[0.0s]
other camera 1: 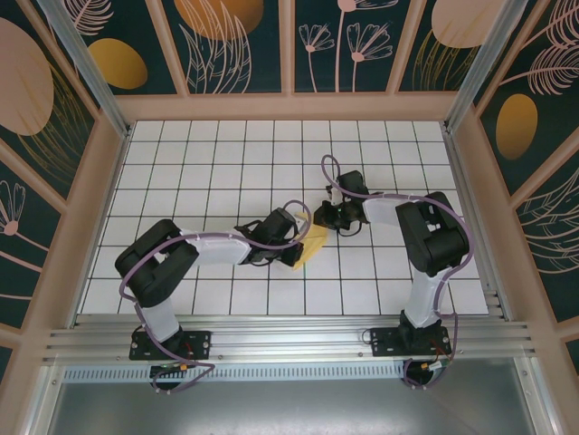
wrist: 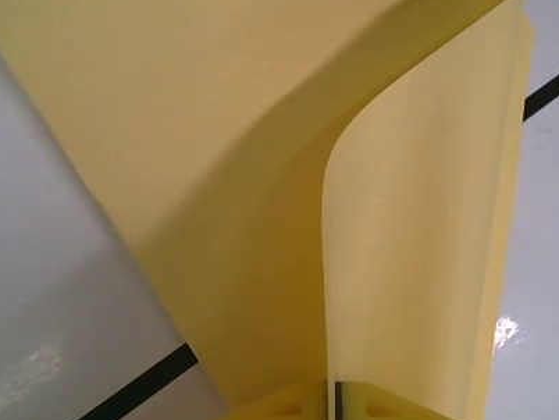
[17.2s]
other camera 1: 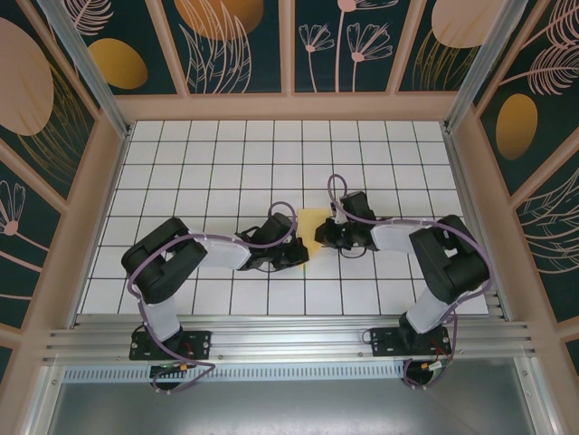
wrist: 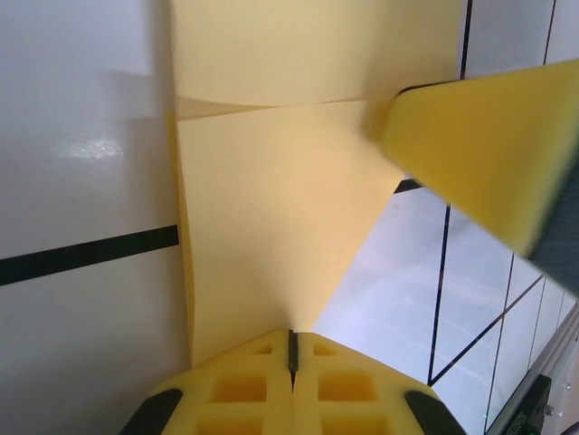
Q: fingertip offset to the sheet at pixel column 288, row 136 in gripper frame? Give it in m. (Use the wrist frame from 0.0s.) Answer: Left 0.01 m, up 0.04 m, forward 0.03 m
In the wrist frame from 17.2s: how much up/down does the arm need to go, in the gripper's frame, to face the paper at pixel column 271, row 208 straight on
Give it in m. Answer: Up 0.04 m
